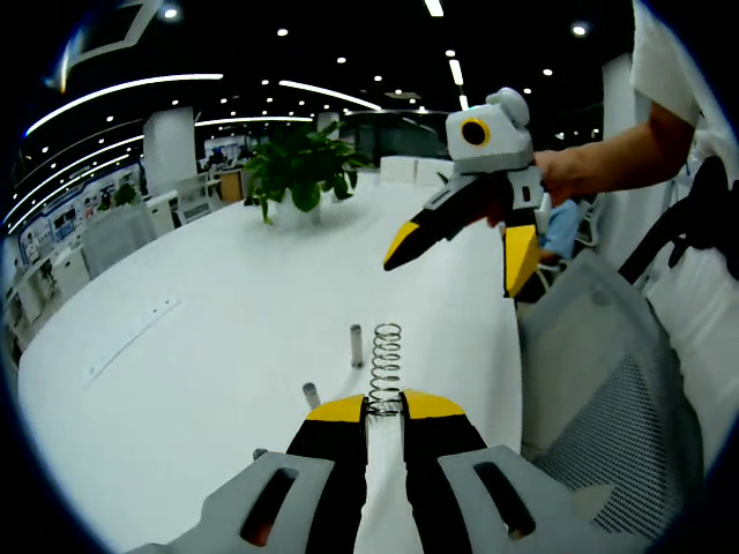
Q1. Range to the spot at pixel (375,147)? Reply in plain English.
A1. Roughly 500.3 centimetres from the viewpoint.

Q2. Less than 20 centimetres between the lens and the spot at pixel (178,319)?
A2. No.

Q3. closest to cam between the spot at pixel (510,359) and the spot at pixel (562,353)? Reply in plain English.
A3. The spot at pixel (562,353) is in front.

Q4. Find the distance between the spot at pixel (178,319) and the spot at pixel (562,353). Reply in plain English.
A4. About 59.0 centimetres apart.

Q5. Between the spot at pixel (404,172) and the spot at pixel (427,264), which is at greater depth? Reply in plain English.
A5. The spot at pixel (404,172) is farther.

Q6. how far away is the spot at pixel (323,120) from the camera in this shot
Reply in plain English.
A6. I'd say 490.9 centimetres.

